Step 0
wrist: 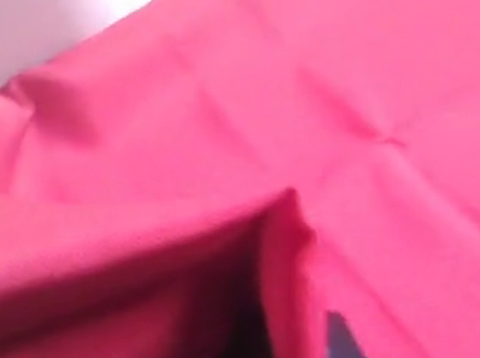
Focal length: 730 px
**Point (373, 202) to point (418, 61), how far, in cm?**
8.1cm

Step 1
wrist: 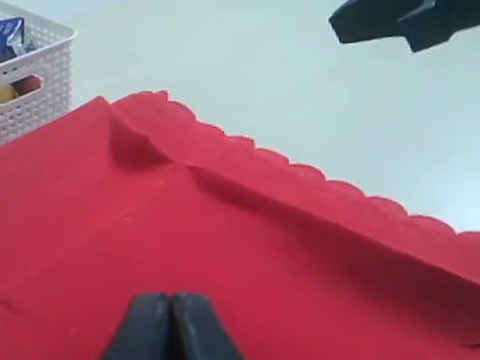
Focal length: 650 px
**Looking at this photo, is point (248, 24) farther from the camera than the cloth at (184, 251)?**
yes

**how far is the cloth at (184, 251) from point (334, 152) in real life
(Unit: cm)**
20.2cm

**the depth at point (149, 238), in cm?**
47.7cm

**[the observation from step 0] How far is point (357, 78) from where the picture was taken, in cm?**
35.2cm

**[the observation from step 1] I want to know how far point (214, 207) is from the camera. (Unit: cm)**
51.0cm

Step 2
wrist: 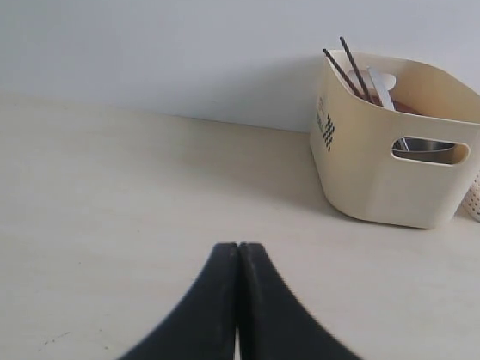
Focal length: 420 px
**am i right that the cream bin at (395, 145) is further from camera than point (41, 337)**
yes

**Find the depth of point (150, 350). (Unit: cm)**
6.8cm

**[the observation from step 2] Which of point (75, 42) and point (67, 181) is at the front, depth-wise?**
point (67, 181)

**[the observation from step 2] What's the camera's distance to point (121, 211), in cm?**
45.7cm

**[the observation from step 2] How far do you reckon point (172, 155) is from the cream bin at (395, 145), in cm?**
28.5cm

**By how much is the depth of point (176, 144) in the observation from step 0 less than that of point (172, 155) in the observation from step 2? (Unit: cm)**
23.6cm

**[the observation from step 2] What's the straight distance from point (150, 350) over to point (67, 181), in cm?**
46.2cm

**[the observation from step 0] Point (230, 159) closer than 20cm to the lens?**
no

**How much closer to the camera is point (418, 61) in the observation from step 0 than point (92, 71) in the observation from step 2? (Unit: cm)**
29.4cm

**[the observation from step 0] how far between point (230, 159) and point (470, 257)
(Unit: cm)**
11.4cm

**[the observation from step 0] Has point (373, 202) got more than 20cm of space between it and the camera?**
yes

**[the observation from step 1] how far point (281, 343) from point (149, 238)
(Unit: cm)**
12.8cm

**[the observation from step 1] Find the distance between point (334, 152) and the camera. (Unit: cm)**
60.8cm

